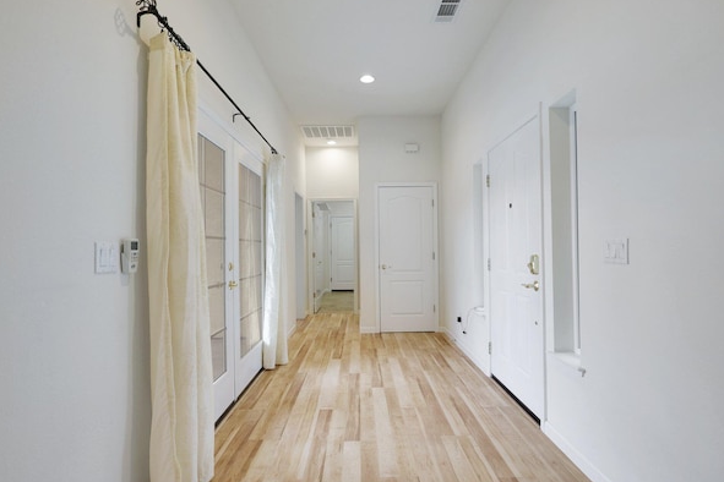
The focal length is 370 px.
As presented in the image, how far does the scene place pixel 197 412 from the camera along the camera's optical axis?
1716 mm

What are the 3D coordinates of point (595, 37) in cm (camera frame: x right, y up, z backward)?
(111, 96, -176)

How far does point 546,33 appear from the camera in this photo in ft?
7.32

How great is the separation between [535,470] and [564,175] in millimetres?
1622

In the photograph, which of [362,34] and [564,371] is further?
[362,34]

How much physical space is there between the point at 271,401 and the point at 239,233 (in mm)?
1323

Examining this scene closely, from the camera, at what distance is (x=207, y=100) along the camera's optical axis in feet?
7.48

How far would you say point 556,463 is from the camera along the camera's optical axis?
6.35 feet

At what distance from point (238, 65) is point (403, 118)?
269cm

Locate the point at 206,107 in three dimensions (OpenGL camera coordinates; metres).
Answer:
(-0.93, 0.80, -2.25)

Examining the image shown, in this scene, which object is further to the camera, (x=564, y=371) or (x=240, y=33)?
(x=240, y=33)

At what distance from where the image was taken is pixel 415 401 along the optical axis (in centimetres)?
277

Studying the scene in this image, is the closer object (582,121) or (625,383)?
(625,383)

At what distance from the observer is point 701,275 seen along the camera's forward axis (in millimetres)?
1222

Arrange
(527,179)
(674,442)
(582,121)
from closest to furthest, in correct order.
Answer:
(674,442) → (582,121) → (527,179)

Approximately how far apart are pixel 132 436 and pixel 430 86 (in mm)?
4068

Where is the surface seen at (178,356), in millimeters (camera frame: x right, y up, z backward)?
(-773, -488, -1572)

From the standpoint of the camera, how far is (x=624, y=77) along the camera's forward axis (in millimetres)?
1570

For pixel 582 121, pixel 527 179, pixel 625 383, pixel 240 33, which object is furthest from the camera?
pixel 240 33

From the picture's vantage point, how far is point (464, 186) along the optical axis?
403cm

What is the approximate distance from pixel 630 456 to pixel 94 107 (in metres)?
2.48

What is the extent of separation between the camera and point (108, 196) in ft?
4.51

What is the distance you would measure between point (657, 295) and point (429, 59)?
3.00 meters
